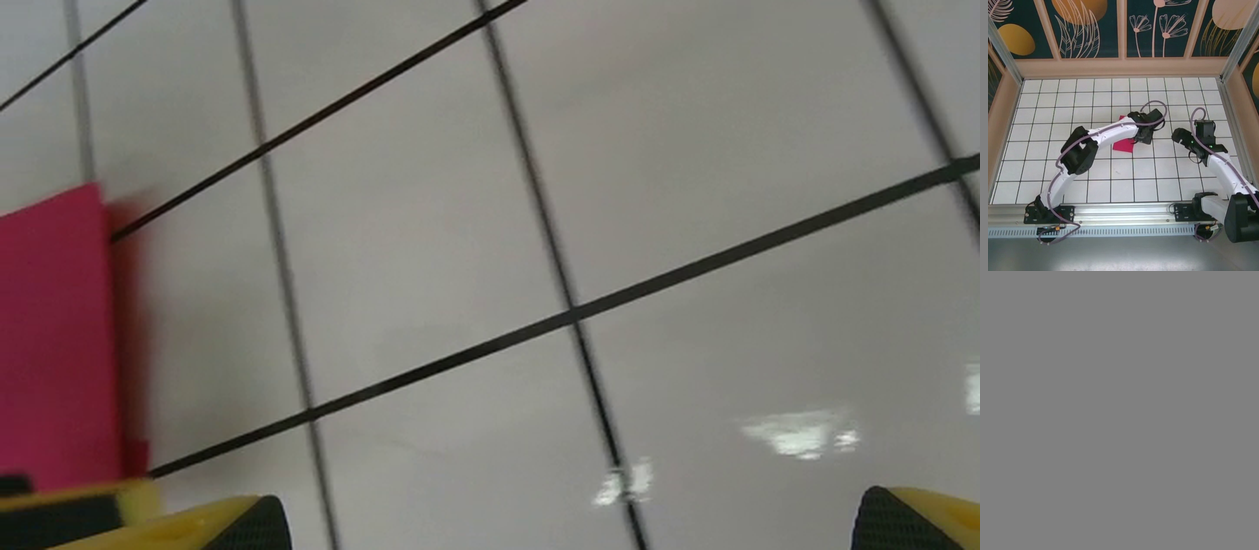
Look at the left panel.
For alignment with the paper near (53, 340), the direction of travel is left.
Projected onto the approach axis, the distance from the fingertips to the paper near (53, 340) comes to 6.8 inches.
